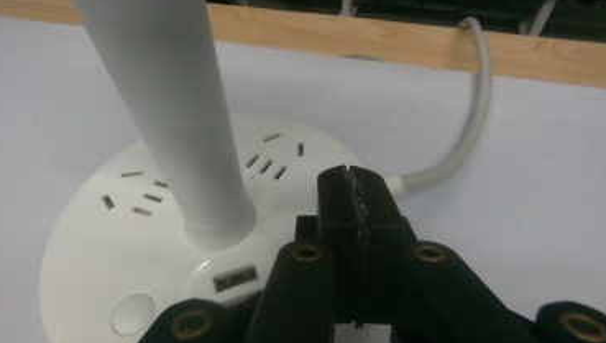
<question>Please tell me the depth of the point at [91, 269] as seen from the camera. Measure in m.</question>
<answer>0.113m</answer>
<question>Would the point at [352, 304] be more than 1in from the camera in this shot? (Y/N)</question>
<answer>Y</answer>
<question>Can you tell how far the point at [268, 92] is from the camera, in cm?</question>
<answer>21.9cm</answer>
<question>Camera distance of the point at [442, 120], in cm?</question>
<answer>20.1cm</answer>
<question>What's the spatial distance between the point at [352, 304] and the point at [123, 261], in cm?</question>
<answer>7.7cm</answer>
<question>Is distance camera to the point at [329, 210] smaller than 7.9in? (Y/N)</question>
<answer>Y</answer>
